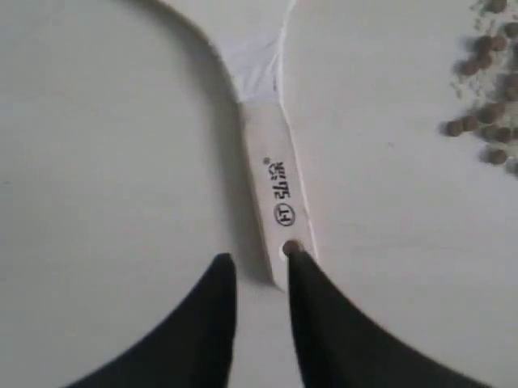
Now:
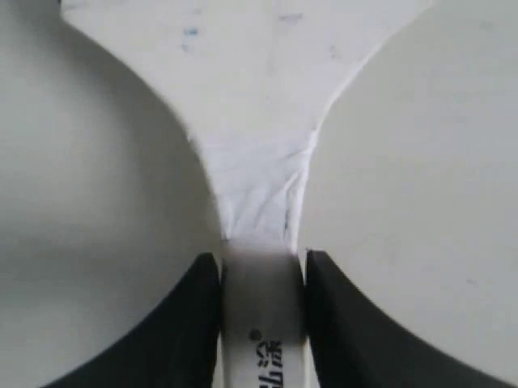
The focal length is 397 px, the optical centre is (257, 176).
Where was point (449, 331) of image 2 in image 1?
[378, 184]
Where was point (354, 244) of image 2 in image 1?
[314, 115]
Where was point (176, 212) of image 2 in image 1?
[191, 85]
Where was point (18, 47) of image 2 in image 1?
out of view
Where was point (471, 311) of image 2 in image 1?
[392, 168]
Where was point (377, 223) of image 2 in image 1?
[330, 100]
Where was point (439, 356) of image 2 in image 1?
on the gripper
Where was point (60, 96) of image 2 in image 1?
out of view
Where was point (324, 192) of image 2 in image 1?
[294, 75]
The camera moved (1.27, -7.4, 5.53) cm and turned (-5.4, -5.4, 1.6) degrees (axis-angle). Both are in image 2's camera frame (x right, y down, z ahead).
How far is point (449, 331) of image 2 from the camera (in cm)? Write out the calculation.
In image 1: (378, 184)
Lens distortion: small
With the camera's turn undone = (378, 184) rotated by (5.4, 5.4, -1.6) degrees = (420, 142)
Disparity in y = 142 − 331 = -189 px
Pixels from centre = 142 − 176 = -34 px
Depth = (focal length × move down − pixels from centre × move ahead) ÷ disparity = (397 × (-7.4) − (-34) × 5.53) ÷ (-189) = (-2937.8 − (-188.02)) ÷ (-189) = -2749.78 ÷ (-189) = 14.5 cm
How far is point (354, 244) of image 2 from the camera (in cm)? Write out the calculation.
In image 1: (314, 115)
Lens distortion: small
With the camera's turn undone = (314, 115) rotated by (5.4, 5.4, -1.6) degrees = (352, 72)
Disparity in y = 72 − 244 = -172 px
Pixels from centre = 72 − 176 = -104 px
Depth = (focal length × move down − pixels from centre × move ahead) ÷ disparity = (397 × (-7.4) − (-104) × 5.53) ÷ (-172) = (-2937.8 − (-575.12)) ÷ (-172) = -2362.68 ÷ (-172) = 13.7 cm
